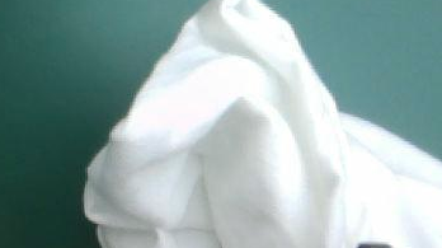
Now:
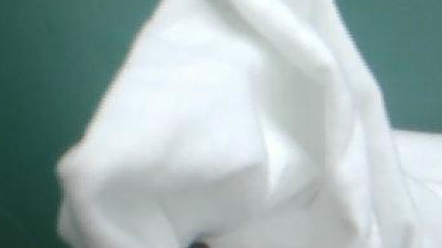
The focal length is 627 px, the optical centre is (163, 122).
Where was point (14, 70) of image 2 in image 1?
out of view
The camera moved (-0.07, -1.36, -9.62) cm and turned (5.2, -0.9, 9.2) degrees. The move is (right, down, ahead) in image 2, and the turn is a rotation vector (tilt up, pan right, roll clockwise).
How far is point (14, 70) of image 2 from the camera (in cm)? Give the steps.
Match in image 1: out of view, so can't triangulate
Depth by eye ≈ 28.3 cm
